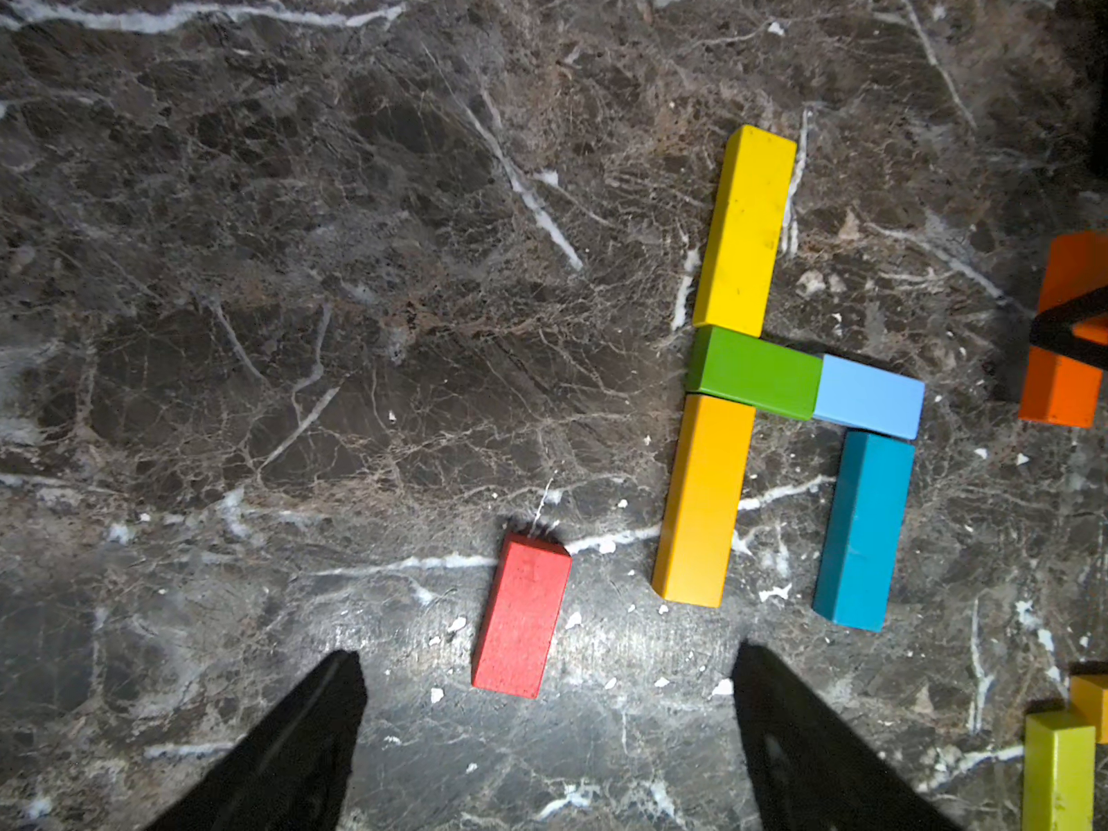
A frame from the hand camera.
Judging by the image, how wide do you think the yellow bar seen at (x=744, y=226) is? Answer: 33 mm.
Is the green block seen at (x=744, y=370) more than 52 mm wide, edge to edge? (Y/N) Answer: N.
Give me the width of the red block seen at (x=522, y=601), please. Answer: 31 mm.
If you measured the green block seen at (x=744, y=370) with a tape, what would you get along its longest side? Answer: 64 mm.
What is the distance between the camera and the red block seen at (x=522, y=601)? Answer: 204 mm.
